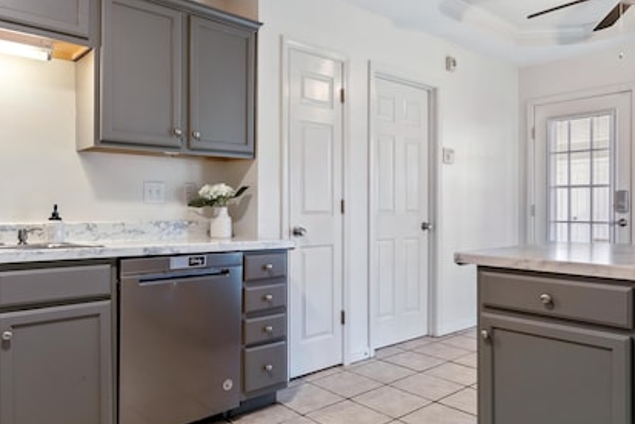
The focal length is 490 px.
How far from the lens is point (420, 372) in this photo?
128 inches

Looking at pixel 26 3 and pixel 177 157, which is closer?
pixel 26 3

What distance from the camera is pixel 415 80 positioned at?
3900 millimetres

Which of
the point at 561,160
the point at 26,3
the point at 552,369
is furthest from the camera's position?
the point at 561,160

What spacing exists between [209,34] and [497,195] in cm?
323

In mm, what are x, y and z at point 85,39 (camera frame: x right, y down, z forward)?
(-1101, -820, 2249)

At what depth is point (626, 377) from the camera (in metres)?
1.57

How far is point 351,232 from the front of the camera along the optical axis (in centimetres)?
339

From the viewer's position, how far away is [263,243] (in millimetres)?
2530

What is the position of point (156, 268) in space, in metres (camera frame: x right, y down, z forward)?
(-0.72, 0.25, 2.14)

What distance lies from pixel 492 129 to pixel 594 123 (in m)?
0.88

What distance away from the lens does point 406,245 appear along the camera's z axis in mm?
3931

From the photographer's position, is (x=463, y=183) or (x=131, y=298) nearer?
(x=131, y=298)

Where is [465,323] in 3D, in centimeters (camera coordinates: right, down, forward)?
(130, 98, 443)

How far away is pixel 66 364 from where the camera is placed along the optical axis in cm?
192

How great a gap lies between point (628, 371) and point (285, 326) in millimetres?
1588

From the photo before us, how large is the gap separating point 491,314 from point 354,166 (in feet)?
5.63

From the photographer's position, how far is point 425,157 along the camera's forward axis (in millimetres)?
4088

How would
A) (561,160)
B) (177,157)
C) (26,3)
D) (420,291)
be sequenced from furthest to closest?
(561,160) > (420,291) > (177,157) > (26,3)

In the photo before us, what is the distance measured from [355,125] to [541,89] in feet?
8.20

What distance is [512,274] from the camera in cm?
184

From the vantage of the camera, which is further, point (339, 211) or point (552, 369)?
point (339, 211)

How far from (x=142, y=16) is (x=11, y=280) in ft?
4.68
